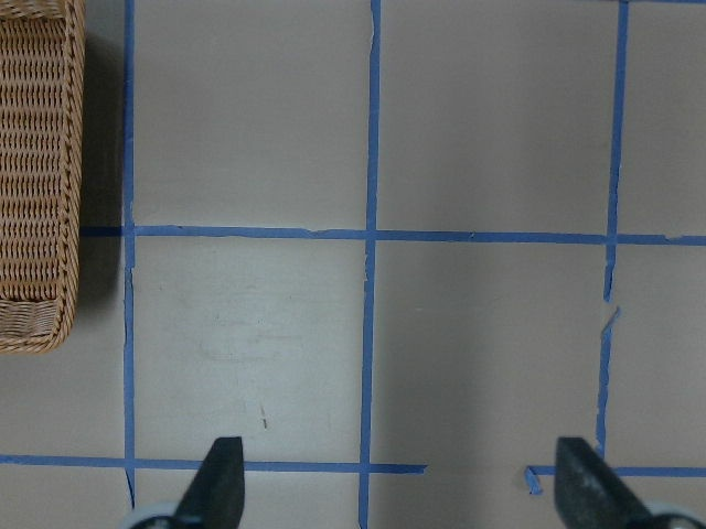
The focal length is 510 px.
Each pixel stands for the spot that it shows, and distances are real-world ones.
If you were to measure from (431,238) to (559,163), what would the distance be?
0.482ft

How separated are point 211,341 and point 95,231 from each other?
158 millimetres

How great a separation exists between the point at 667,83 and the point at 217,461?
559 millimetres

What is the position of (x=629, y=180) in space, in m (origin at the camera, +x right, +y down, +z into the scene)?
(0.273, -0.086, 0.510)

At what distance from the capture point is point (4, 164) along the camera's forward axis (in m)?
0.493

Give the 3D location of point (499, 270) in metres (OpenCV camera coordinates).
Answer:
(0.144, 0.004, 0.514)

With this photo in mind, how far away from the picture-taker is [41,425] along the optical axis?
52.0 cm

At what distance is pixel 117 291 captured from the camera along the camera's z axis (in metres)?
0.512

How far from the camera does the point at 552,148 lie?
50.8 centimetres

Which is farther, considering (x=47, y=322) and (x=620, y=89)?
(x=620, y=89)

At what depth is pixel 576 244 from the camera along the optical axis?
51.3 centimetres

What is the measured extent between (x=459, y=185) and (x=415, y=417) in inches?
9.39

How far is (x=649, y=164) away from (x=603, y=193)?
53 millimetres

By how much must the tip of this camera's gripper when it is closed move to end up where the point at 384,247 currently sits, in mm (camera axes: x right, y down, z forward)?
(16, -77, 352)

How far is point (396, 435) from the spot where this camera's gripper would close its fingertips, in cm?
38.2

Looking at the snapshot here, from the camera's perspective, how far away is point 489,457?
52.5 cm

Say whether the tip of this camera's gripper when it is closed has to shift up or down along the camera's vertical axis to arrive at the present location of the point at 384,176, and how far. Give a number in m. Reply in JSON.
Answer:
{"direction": "up", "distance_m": 0.147}

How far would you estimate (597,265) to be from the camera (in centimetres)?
51.5

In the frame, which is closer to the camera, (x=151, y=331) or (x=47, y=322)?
(x=47, y=322)

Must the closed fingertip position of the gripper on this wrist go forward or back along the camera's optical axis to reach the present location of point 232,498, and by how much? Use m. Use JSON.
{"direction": "back", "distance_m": 0.027}

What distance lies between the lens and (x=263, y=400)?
1.705 ft

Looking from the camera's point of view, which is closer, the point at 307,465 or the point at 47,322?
the point at 47,322

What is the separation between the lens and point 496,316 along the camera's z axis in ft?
1.695

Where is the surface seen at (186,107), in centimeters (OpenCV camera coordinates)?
(-16.6, -15.7, 50.3)

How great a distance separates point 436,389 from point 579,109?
314 mm
